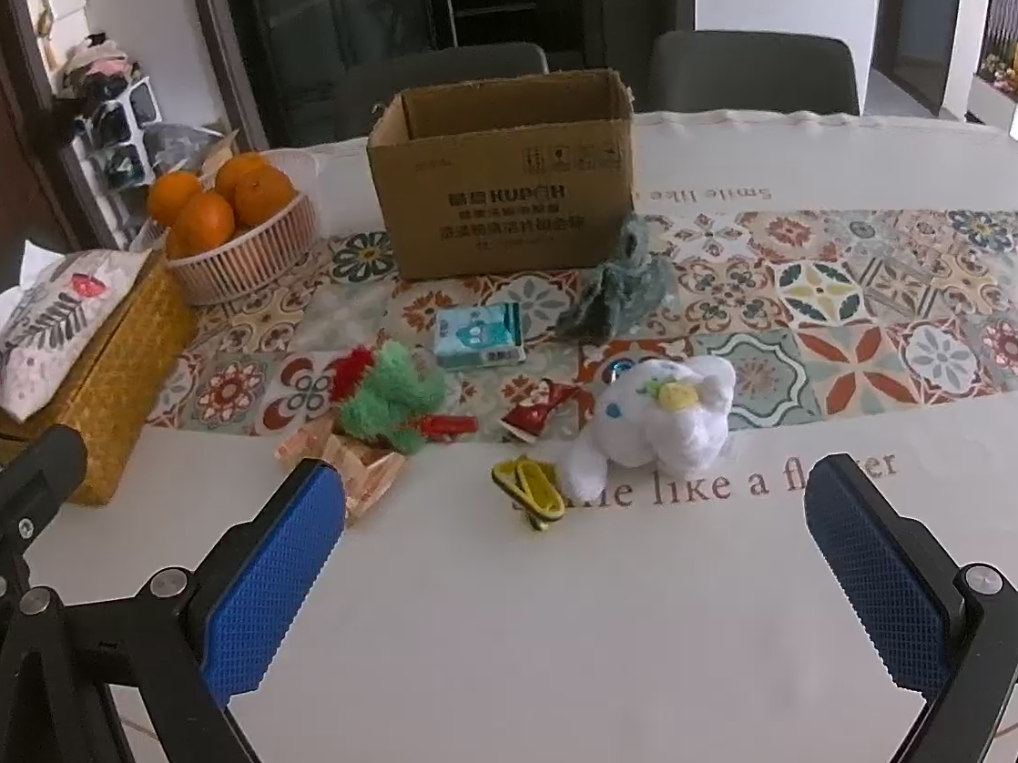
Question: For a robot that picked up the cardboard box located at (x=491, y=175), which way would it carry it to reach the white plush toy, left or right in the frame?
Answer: right

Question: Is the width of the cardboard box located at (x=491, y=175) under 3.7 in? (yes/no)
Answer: no

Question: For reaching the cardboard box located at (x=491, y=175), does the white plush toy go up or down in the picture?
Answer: up

